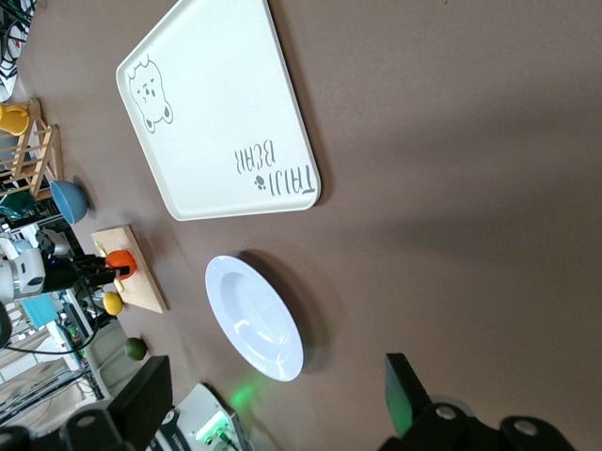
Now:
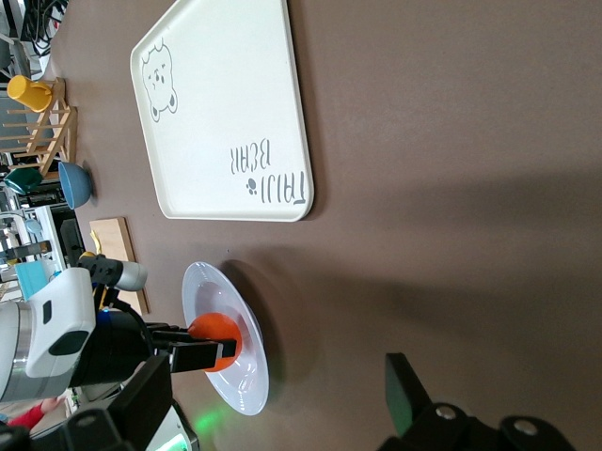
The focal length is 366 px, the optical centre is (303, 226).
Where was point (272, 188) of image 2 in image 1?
[280, 182]
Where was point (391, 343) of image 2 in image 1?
[406, 297]
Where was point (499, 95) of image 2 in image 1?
[468, 88]
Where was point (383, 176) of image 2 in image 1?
[381, 161]
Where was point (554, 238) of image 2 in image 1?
[525, 195]
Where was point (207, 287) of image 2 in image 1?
[230, 277]
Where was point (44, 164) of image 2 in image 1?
[34, 186]
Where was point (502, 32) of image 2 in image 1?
[465, 38]
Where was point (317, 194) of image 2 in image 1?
[324, 182]
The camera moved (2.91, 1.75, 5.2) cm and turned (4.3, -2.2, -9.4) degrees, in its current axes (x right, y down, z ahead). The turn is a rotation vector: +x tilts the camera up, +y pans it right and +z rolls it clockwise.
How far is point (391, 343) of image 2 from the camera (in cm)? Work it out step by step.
Match in image 1: (406, 297)
Lens distortion: small
With the camera's turn undone = (406, 297) rotated by (-4.3, 2.2, 9.4) degrees = (408, 345)
Shift in x = 408 - 391 = 17 px
Pixels from centre = 408 - 303 = 105 px
Depth = (focal length * move right - pixels from centre * move ahead) / shift = (366 * 2.91 - 105 * 5.2) / 17 = (1065.06 - 546) / 17 = 519.06 / 17 = 30.5 cm
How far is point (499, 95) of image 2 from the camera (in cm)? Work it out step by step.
Match in image 1: (468, 88)
Lens distortion: small
With the camera's turn undone = (468, 88) rotated by (-4.3, 2.2, 9.4) degrees = (499, 146)
Shift in y = 146 - 95 = 51 px
Pixels from centre = 146 - 226 = -80 px
Depth = (focal length * move down - pixels from centre * move ahead) / shift = (366 * 1.75 - (-80) * 5.2) / 51 = (640.5 - (-416)) / 51 = 1056.5 / 51 = 20.7 cm
